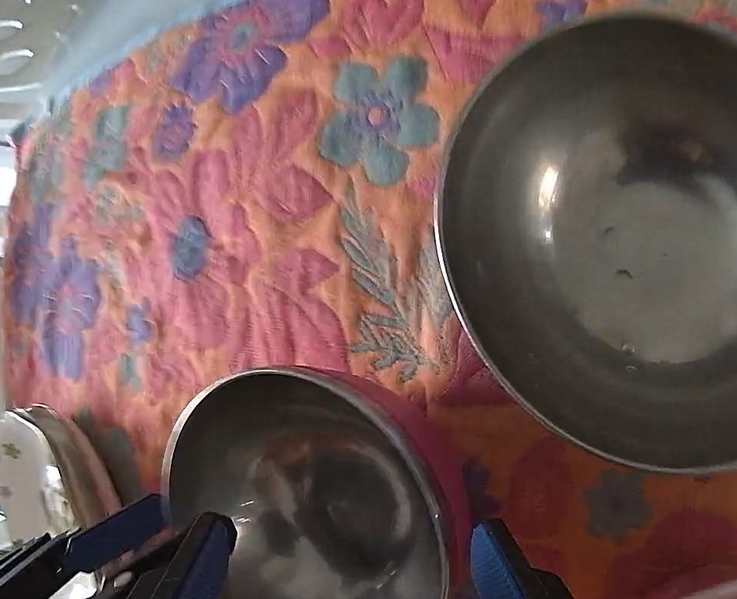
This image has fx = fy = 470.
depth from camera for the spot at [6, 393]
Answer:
39.0 cm
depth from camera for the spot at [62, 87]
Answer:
37.4 cm
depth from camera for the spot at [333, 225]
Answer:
21.0 cm
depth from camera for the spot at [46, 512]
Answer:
31.2 cm
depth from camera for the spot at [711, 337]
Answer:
11.5 cm
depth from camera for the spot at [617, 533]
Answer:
14.4 cm
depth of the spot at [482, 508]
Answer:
17.1 cm
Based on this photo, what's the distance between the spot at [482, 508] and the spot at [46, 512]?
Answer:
37.3 cm
